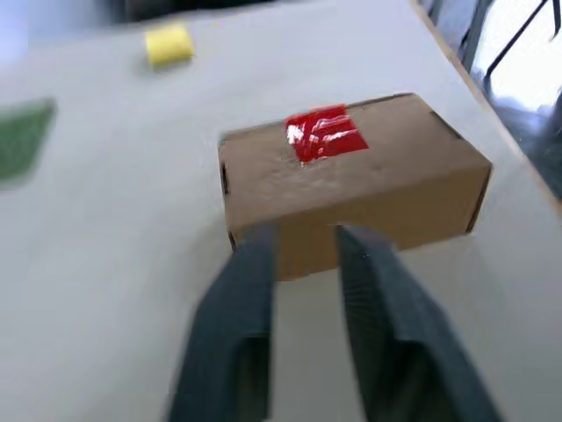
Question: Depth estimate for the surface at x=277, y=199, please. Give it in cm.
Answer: The surface at x=277, y=199 sits about 17.7 centimetres away.

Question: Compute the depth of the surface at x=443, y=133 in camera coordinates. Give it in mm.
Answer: Maybe 203 millimetres.

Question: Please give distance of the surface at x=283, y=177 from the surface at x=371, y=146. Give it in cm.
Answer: 5.6 centimetres or so.

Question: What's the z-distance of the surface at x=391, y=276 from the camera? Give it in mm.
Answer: Its depth is about 68 millimetres.

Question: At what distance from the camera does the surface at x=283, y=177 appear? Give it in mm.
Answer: Looks like 190 millimetres.

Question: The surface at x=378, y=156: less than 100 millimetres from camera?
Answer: Nope

